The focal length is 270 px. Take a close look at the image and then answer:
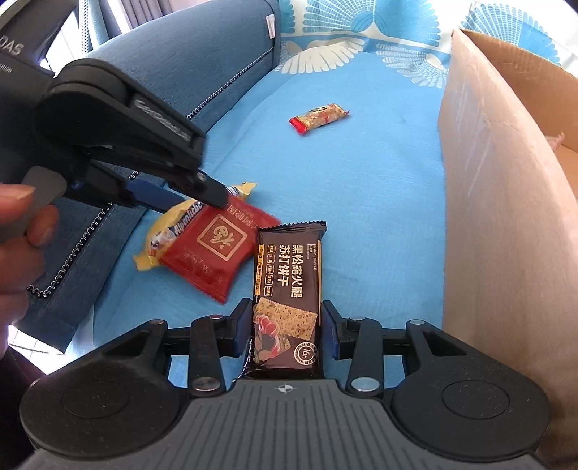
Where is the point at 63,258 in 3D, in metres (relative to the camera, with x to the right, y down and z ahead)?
(-0.194, 0.014, 0.176)

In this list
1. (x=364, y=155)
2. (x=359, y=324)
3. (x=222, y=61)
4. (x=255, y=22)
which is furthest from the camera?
(x=255, y=22)

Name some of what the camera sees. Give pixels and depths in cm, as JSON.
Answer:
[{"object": "yellow candy packet", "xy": [173, 225], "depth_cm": 18.8}, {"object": "black cracker packet", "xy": [289, 268], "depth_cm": 14.6}, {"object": "small snack bar", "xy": [319, 116], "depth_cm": 28.8}, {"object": "cardboard box", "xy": [506, 216], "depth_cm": 9.0}, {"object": "red snack packet", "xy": [213, 250], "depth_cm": 19.0}]

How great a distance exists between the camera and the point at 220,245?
19.2 centimetres

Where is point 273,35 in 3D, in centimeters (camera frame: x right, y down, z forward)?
(-2.4, -40.6, 41.6)

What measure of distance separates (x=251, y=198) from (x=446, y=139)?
0.208 m

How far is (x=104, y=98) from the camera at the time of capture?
0.232ft

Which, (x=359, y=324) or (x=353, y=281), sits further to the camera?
(x=353, y=281)

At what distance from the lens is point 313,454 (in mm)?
37

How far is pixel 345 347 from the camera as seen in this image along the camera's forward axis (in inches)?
3.42

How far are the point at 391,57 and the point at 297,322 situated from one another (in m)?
0.496

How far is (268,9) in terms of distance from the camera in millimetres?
382

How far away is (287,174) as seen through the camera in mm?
257

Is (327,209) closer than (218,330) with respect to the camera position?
No

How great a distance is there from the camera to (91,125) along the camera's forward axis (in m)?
0.080

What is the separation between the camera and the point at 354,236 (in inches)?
8.18

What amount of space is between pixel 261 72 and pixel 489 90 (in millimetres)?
417

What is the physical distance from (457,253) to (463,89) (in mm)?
140
